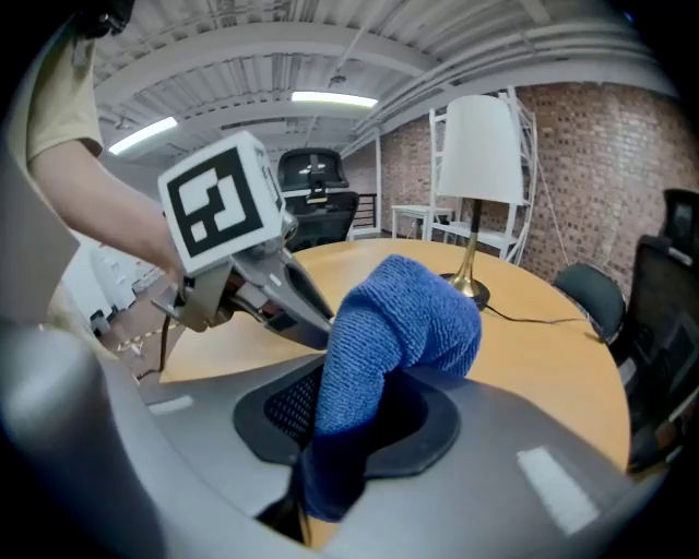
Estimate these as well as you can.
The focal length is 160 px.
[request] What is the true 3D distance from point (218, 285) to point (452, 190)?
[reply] about 12.4 inches
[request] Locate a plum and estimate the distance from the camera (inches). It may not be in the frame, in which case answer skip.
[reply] skip
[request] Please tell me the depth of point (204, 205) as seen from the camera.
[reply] about 2.5 inches
